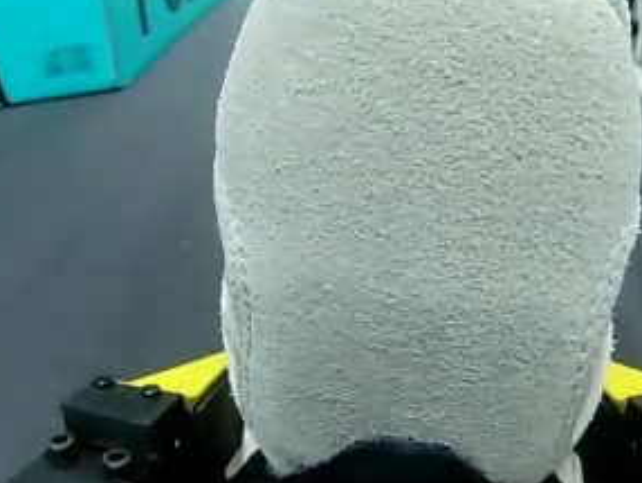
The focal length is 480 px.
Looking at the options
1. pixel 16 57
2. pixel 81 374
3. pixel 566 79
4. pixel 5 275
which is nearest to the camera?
pixel 566 79

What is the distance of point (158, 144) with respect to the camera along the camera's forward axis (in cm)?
25.9

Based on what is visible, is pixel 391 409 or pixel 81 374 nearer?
pixel 391 409

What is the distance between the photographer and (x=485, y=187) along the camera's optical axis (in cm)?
5.7

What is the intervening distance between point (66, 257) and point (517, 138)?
0.195 metres

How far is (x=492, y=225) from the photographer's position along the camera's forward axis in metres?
0.058

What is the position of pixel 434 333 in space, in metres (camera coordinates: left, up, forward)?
(-0.015, -0.013, 0.063)

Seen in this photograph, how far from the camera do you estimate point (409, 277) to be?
62 mm

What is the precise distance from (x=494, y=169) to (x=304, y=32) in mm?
31

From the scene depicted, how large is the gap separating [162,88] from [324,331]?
0.312m

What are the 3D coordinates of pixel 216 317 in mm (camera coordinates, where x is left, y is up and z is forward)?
(37, -27, 161)

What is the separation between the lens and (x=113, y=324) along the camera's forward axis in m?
0.161

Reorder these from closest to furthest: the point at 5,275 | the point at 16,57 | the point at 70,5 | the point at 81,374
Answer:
the point at 81,374 → the point at 5,275 → the point at 70,5 → the point at 16,57

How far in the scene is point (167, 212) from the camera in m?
0.210

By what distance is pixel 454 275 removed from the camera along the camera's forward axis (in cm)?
6.1

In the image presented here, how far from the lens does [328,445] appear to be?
0.073 meters

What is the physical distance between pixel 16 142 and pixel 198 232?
0.658 feet

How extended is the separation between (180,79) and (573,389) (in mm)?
342

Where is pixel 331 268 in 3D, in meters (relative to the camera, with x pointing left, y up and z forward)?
(-0.001, -0.004, 0.065)

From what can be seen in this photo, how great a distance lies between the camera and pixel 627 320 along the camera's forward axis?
14.0 cm

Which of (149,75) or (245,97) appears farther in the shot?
(149,75)

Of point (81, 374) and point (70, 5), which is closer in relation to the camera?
point (81, 374)

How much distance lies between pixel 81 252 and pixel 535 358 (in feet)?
0.621
